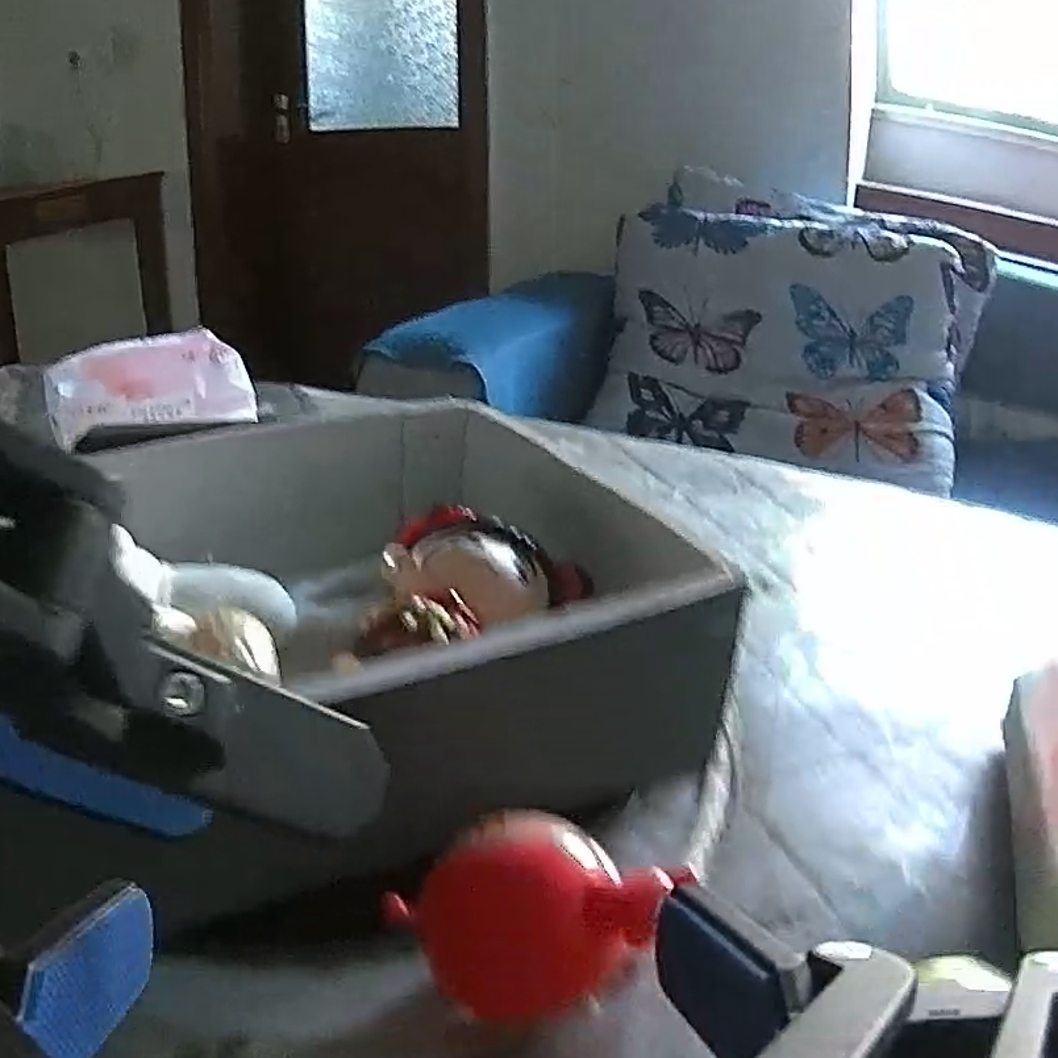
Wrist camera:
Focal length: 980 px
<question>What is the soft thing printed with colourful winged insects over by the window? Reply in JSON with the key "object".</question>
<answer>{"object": "cushion"}</answer>
<question>Can you see whether the grey open box seen at [536, 673] or the red round toy seen at [529, 923] is farther from the camera? Answer in JSON.</question>
<answer>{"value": "grey open box"}</answer>
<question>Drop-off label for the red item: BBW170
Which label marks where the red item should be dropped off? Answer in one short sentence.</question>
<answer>The red item should go to BBW170.</answer>
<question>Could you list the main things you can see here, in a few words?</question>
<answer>Grey bin, doll, red round toy, pink packet, table, sofa, cushions, door, window, gripper</answer>
<question>How far would I have to move to get from the grey open box seen at [536, 673] to the red round toy seen at [529, 923] in a straight line? (Unit: cm) Answer in JSON.</question>
<answer>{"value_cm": 7.8}</answer>
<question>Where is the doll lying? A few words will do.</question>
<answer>In the grey bin</answer>
<question>What gripper opening do I need for the red round toy seen at [529, 923]? (Unit: cm) Answer in JSON.</question>
<answer>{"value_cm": 5.0}</answer>
